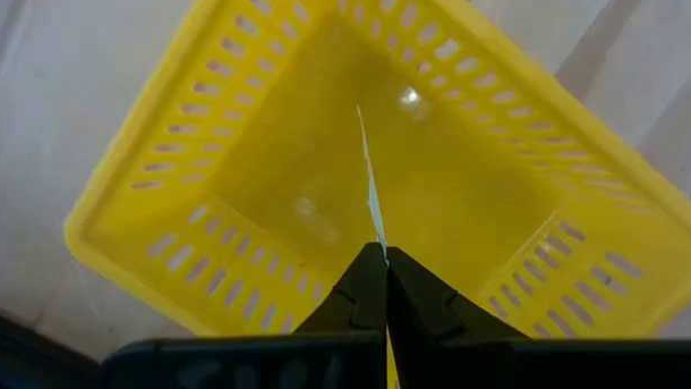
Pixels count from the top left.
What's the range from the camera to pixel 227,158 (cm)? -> 14.6 centimeters
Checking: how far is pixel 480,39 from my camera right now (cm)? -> 8.4 centimeters
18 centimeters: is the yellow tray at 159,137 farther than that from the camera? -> No
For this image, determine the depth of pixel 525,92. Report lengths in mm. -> 91 millimeters
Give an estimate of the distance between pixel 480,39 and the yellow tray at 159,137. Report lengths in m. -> 0.084 meters
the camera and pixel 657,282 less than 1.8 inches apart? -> No
